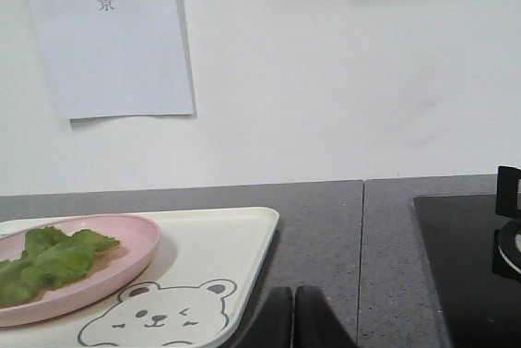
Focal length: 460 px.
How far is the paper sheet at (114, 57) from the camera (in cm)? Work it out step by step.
Real span ≈ 21.8 cm
Endpoints: (43, 61), (188, 53)
Apparent span = √((188 - 43)² + (61 - 53)²) = 145 px
Depth = focal length · real span / apparent span = 460 · 21.8 / 145 = 69.2 cm
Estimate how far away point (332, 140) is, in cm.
66.7
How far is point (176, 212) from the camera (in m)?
0.568
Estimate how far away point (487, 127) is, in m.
0.631
